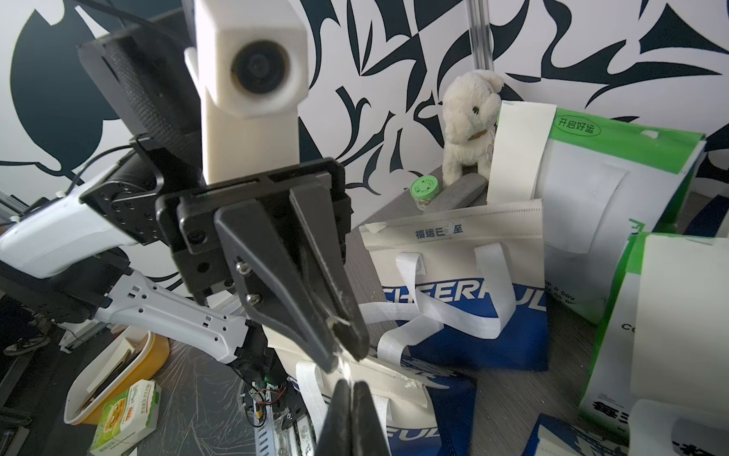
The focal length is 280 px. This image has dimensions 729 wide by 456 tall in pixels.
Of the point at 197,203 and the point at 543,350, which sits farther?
the point at 543,350

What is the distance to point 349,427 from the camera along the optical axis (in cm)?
7.0

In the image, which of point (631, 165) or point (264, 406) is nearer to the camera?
point (631, 165)

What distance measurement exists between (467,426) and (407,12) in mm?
732

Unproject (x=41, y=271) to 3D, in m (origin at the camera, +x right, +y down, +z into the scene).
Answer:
(-0.367, 0.046, 0.305)

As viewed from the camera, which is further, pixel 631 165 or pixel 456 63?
pixel 456 63

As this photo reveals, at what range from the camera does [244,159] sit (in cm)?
13.7

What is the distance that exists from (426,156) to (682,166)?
23.79 inches

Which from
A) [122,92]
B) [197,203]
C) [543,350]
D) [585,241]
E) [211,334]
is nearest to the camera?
[197,203]

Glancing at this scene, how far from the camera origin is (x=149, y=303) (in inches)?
14.85

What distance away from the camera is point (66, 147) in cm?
50.6

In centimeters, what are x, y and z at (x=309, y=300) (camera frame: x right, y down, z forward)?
(-2.4, 2.9, 11.7)

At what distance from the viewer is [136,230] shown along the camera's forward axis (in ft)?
0.807

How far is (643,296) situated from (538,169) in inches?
7.15

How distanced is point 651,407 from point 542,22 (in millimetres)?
610

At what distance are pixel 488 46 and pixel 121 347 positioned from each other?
1.215m

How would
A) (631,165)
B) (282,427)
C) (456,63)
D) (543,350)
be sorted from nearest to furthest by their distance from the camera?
(631,165), (543,350), (282,427), (456,63)

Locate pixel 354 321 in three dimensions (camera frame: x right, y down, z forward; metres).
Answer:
(-0.005, 0.037, 0.116)

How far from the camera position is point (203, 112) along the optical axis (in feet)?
0.370

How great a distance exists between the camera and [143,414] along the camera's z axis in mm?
581

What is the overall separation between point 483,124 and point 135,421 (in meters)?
0.926

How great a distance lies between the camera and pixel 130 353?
0.735 metres

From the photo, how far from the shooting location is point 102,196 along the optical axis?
0.237m
